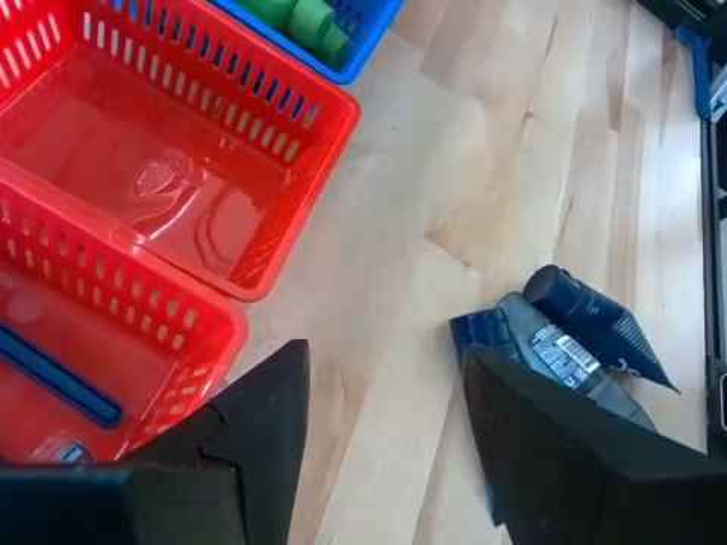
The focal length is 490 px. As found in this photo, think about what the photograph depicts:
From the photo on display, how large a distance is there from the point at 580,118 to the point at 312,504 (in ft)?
1.175

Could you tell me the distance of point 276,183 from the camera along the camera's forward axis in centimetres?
25.5

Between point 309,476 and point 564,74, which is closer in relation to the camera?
point 309,476

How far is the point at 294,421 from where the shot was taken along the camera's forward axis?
87 millimetres

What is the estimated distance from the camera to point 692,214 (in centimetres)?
42.3

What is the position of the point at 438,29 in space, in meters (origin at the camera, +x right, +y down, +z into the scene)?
(0.056, -0.182, 0.369)

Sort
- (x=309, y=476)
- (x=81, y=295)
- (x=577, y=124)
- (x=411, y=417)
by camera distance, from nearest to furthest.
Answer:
(x=81, y=295)
(x=309, y=476)
(x=411, y=417)
(x=577, y=124)

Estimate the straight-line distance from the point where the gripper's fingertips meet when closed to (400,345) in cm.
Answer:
14.6

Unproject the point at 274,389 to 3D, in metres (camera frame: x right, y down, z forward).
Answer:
(-0.015, 0.019, 0.080)

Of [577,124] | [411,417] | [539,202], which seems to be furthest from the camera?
[577,124]

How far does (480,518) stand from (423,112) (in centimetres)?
24.3

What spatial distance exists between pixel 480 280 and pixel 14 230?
231mm

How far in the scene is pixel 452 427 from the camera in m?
0.249

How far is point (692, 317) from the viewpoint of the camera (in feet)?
1.212

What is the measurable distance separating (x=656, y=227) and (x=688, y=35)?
28.7cm

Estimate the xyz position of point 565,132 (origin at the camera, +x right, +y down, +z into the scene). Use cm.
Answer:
(15.7, -10.9, 38.8)

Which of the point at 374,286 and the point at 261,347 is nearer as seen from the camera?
the point at 261,347

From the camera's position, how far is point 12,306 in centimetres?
18.2

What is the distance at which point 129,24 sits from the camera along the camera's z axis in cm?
22.2

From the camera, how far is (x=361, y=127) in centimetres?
29.9

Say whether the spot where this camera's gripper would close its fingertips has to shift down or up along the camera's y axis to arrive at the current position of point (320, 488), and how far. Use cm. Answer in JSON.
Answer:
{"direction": "down", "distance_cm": 7.3}

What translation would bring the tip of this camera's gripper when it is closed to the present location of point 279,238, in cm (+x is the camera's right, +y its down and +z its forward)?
(-3.8, -3.3, 8.0)

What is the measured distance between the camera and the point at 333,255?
0.257 m

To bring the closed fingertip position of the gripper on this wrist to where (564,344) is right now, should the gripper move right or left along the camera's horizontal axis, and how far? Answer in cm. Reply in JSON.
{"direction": "right", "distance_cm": 10.0}

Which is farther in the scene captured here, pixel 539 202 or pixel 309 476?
pixel 539 202

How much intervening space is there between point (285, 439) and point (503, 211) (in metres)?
0.275

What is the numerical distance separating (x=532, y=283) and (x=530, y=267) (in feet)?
0.072
